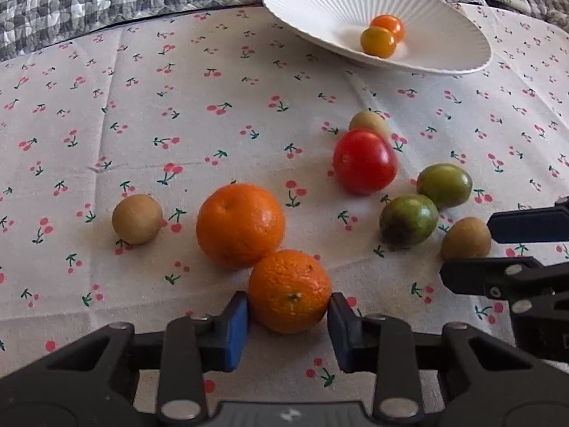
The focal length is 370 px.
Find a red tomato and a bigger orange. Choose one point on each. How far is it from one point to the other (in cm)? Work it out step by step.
Red tomato: at (364, 160), depth ≈ 20.0 cm
Bigger orange: at (240, 225), depth ≈ 16.5 cm
Gap across the image ≈ 7.2 cm
Depth gap = 20.0 − 16.5 = 3.5 cm
Straight-line distance = √(gap across the image² + depth gap²) = √(7.2² + 3.5²) = 8.0 cm
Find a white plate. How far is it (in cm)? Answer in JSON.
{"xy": [329, 10], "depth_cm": 33.2}
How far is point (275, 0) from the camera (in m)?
0.29
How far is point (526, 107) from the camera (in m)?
0.30
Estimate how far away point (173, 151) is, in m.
0.23
